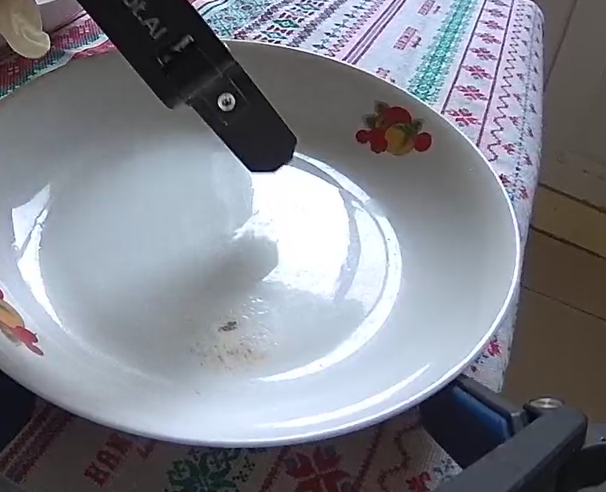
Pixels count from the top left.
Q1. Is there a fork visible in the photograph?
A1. No, there is not.

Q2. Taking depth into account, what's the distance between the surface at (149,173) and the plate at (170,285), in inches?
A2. 1.8

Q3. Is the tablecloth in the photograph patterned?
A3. Yes, the tablecloth is patterned.

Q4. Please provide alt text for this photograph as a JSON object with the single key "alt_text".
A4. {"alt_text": "A white dish with fruit decorations on its rim rests on a patterned tablecloth, with black gripper parts visible at the edges of the view."}

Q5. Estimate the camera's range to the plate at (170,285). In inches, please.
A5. 6.3

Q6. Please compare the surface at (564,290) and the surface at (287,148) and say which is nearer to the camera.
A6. surface at (287,148)

